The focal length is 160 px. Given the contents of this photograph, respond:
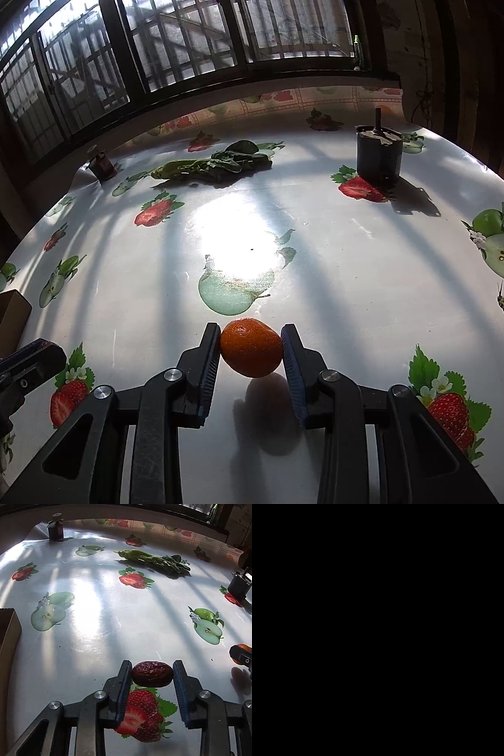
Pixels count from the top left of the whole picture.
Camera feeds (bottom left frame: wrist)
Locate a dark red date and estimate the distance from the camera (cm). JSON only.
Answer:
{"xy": [152, 673], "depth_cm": 11.1}

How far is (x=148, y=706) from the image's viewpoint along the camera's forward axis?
15.5 centimetres

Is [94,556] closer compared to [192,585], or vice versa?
[192,585]

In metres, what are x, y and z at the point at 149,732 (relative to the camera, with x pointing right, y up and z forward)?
(0.020, -0.106, 0.136)

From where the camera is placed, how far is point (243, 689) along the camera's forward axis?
0.557 ft

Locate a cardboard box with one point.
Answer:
(4, 635)

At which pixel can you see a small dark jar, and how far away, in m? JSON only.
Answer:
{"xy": [56, 528], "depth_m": 0.428}

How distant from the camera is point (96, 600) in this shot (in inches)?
10.20

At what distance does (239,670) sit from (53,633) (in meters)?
0.285

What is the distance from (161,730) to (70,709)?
0.112 meters

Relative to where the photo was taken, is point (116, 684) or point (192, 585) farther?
point (192, 585)

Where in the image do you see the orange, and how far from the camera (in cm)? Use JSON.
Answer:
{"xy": [243, 647], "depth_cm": 16.5}

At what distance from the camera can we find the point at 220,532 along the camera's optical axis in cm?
96.0

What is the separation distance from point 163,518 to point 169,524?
72 mm

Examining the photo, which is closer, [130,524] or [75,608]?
[75,608]

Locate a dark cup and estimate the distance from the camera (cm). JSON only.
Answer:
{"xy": [239, 586], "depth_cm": 32.2}

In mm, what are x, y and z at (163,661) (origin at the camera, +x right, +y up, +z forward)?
(48, -41, 196)

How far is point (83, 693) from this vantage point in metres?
0.158

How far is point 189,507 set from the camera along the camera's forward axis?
933mm

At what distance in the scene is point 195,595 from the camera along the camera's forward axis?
0.314 m

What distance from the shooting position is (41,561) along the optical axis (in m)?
0.339

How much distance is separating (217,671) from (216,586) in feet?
0.914
